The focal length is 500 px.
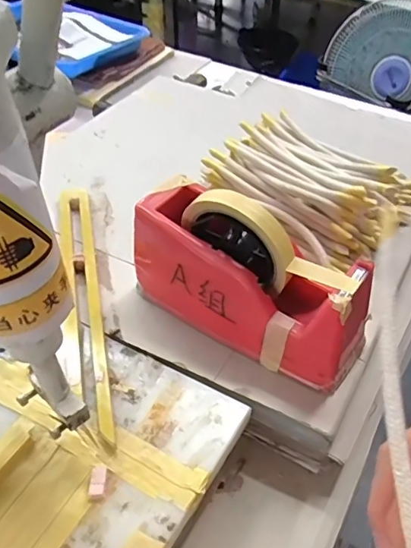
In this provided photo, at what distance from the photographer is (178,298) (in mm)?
424

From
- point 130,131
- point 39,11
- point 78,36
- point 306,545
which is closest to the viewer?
point 39,11

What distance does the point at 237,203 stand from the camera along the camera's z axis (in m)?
0.36

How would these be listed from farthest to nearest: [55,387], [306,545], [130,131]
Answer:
[130,131], [306,545], [55,387]

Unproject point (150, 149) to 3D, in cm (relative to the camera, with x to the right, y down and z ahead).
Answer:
(-6.4, -14.8, 62.6)

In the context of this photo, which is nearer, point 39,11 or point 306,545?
point 39,11

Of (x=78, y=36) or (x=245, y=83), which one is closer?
(x=245, y=83)

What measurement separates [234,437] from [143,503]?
7.9 centimetres

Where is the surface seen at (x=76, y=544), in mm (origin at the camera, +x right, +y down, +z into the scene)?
(-84, 175, 313)

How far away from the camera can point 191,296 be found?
41.1cm

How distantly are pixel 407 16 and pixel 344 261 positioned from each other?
54.78 inches

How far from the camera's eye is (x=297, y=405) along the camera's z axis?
1.252ft

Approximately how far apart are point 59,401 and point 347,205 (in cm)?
31.1

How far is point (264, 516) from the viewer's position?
1.252 ft

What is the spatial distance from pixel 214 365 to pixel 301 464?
11.4 centimetres

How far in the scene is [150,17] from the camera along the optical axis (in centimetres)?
201.6

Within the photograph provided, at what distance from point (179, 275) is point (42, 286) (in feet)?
0.56

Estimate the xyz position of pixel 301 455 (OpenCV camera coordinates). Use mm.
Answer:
(81, 154, 404)

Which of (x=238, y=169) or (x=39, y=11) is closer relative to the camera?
(x=39, y=11)

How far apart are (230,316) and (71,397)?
136mm

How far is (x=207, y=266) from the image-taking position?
1.267 ft

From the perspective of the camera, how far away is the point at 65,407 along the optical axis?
32.8cm

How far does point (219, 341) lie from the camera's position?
424 mm
